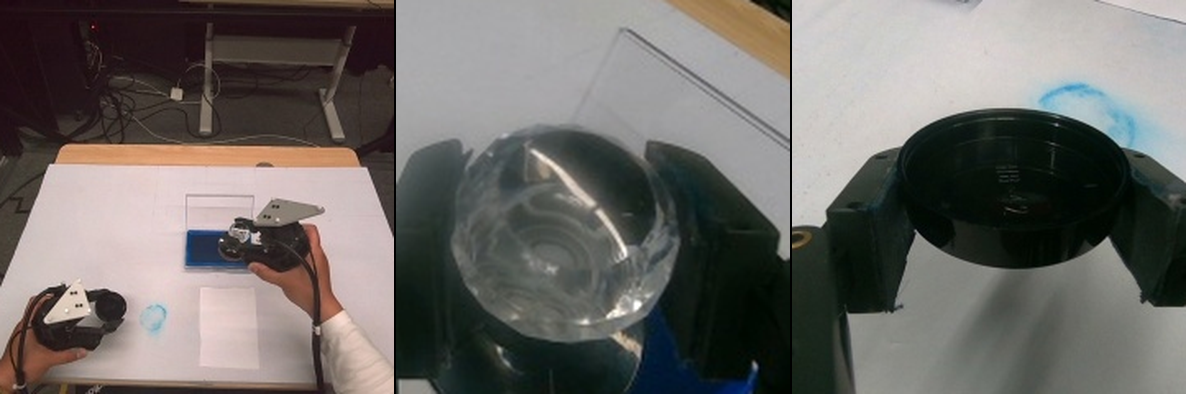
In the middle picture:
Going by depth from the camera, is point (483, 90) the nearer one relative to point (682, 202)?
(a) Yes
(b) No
b
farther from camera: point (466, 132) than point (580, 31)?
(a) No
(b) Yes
a
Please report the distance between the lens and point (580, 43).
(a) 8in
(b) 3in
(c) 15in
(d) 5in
c
